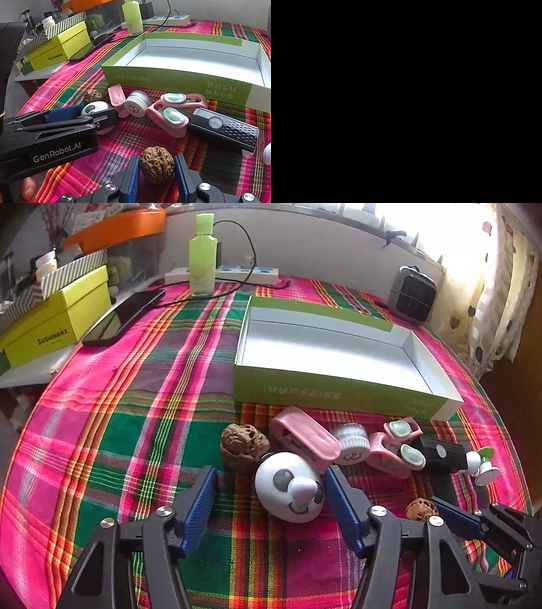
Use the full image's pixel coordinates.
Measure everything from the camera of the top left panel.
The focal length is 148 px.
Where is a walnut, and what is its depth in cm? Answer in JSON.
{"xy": [156, 164], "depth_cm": 10.6}
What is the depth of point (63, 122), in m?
0.100
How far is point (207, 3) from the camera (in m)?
0.435
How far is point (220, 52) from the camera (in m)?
0.239
